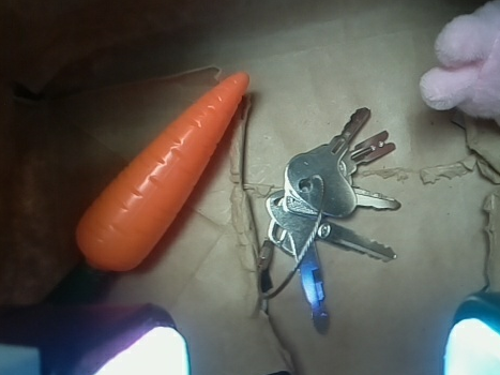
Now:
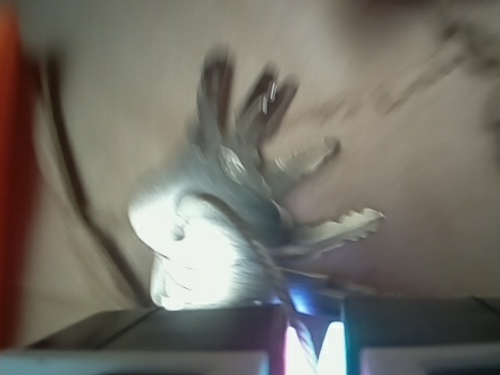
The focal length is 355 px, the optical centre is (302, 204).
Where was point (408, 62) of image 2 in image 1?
[442, 161]
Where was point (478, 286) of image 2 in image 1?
[442, 301]
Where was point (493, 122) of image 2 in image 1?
[483, 210]
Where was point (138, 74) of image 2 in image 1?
[295, 121]
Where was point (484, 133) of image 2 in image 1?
[474, 214]
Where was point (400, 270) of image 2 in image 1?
[400, 275]
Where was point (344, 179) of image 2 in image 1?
[385, 213]
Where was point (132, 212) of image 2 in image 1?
[267, 192]
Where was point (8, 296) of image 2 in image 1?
[184, 213]
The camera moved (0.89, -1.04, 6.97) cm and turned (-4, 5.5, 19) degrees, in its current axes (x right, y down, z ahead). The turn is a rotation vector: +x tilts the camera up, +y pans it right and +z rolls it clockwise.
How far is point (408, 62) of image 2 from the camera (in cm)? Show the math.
Match in image 1: (442, 161)
Lens distortion: small
Corrected for the turn = (442, 161) rotated by (4, -5.5, -19) degrees = (381, 100)
Shift in y = 100 - 62 = 38 px
Pixels from centre = 100 - 204 = -104 px
Depth = (focal length · move down - pixels from centre · move ahead) / shift = (355 · (-1.04) - (-104) · 6.97) / 38 = (-369.2 - (-724.88)) / 38 = 355.68 / 38 = 9.4 cm
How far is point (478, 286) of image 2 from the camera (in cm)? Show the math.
Match in image 1: (442, 301)
Lens distortion: small
Corrected for the turn = (442, 301) rotated by (4, -5.5, -19) degrees = (422, 230)
Shift in x = 422 - 478 = -56 px
Pixels from centre = 422 - 302 = 120 px
Depth = (focal length · move right - pixels from centre · move ahead) / shift = (355 · 0.89 - 120 · 6.97) / (-56) = (315.95 - 836.4) / (-56) = -520.45 / (-56) = 9.3 cm
